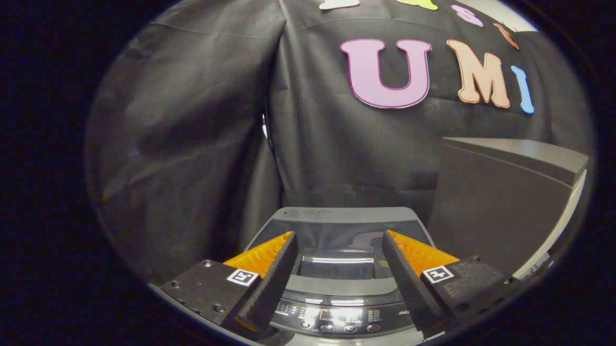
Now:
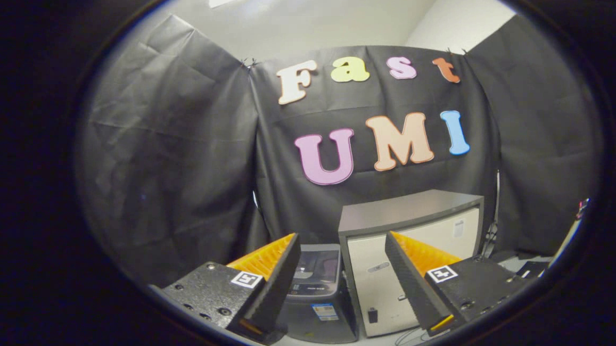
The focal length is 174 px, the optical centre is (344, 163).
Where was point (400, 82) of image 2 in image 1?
[469, 25]
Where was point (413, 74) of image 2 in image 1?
[480, 24]
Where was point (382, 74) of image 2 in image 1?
[450, 12]
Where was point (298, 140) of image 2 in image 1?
[348, 44]
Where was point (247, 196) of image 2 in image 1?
[253, 119]
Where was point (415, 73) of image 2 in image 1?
[481, 24]
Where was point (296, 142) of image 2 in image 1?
[343, 47]
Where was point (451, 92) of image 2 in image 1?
[515, 53]
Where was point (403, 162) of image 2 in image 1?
[486, 99]
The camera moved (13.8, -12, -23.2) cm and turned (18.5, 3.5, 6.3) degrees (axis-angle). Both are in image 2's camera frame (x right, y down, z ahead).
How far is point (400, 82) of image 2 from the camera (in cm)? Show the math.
Match in image 1: (469, 25)
Lens distortion: too large to triangulate
Depth by eye ≈ 73.2 cm
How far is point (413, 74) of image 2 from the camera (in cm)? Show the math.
Match in image 1: (480, 24)
Lens distortion: too large to triangulate
Depth by eye ≈ 73.8 cm
